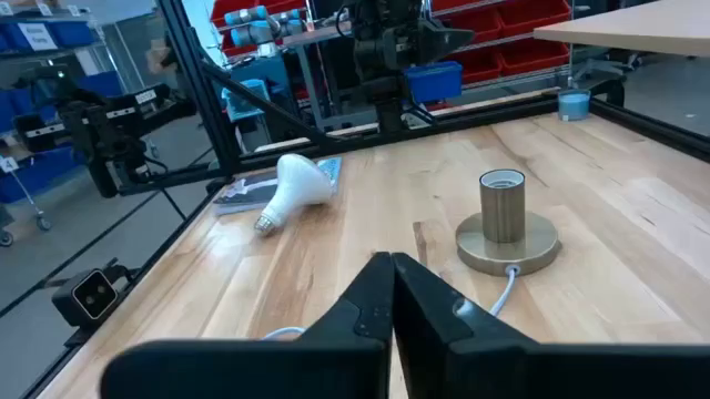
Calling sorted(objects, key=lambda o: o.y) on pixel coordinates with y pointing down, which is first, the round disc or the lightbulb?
the lightbulb
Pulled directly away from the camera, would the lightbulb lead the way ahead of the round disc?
yes
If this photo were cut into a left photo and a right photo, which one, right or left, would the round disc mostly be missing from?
left
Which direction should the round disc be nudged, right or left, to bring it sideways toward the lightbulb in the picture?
left
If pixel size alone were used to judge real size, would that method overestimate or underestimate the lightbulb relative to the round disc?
underestimate
